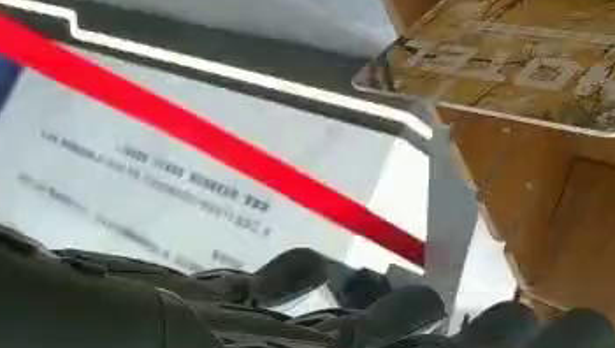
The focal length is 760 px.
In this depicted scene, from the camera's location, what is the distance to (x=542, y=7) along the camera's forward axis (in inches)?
5.24

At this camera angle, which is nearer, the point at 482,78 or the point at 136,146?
the point at 482,78

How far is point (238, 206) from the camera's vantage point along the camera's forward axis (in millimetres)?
3537

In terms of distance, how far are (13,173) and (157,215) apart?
1.269 meters

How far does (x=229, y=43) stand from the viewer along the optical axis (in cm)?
390.9

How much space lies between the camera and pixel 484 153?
0.215 meters

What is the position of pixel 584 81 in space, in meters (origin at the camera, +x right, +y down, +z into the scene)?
(0.042, -0.014, 0.111)

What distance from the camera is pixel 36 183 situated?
4406 millimetres

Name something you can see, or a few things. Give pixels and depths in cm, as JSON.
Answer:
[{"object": "card", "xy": [543, 53], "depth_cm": 12.1}]

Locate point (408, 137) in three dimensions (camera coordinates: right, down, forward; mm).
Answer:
(443, -157, 3266)

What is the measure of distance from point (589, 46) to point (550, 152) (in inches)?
5.03

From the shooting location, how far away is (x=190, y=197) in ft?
12.167

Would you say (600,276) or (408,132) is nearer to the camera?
(600,276)

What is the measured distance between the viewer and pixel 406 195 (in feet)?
10.684

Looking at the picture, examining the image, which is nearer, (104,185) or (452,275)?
(452,275)

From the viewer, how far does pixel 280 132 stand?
3555 millimetres

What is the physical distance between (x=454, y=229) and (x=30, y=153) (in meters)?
3.739

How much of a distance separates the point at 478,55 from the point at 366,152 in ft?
10.434
